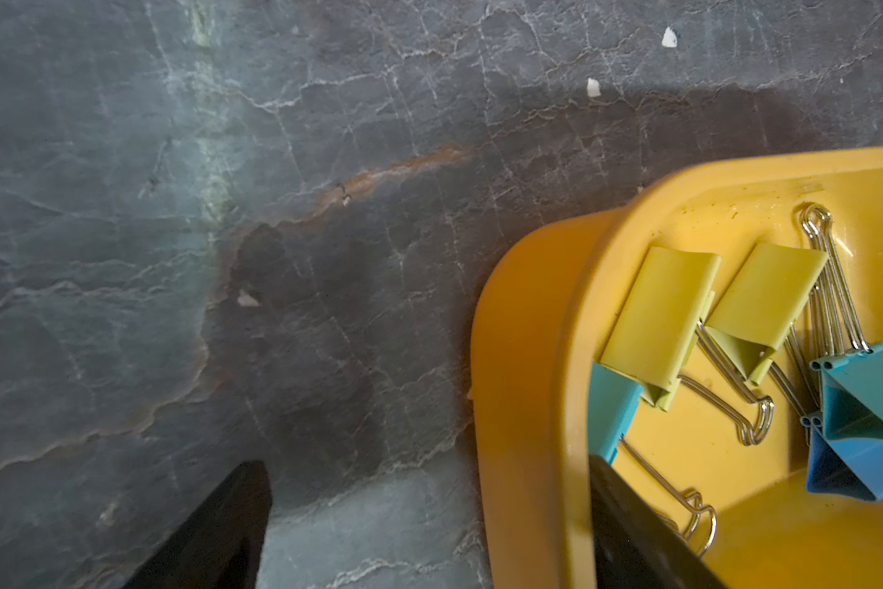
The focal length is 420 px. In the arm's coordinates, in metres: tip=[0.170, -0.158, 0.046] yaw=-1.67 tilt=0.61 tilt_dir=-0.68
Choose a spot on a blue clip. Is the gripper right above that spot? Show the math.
Blue clip: pixel (878, 403)
Going straight down, the gripper lands at: (375, 415)
Offset right in the image ≈ 0.205 m
Offset up in the image ≈ -0.012 m (measured in the arm's xy plane; from this camera angle, the point appears above the landing spot)
Image right, in the arm's axes = (cos(yaw), sin(yaw)) = (cos(-1.67), sin(-1.67)) = (-0.099, -0.995)
Image up, in the arm's axes = (-sin(yaw), cos(yaw)) = (0.995, -0.099)
Move = offset right · image right + offset up · image up = 0.205 · (-0.099, -0.995) + (-0.012) · (0.995, -0.099) = (-0.032, -0.203) m
Goal = tip + move = (0.170, -0.158) + (-0.032, -0.203) = (0.138, -0.361) m
Distance to move = √((-0.032)² + (-0.203)²) = 0.206 m
Lined up (within 0.02 m)? 0.206 ≥ 0.02, so no
